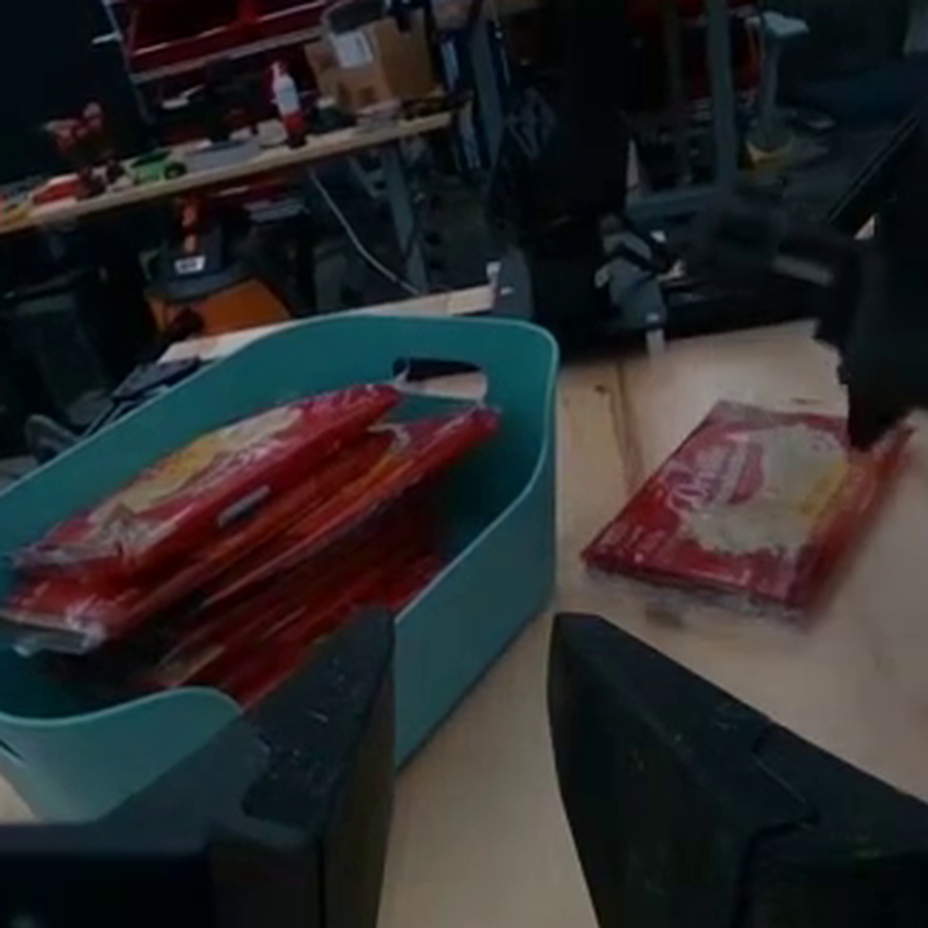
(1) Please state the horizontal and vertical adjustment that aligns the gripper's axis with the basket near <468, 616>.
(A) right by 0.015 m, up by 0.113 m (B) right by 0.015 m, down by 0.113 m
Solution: B
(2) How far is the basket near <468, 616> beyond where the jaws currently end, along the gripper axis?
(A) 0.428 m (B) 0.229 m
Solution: B
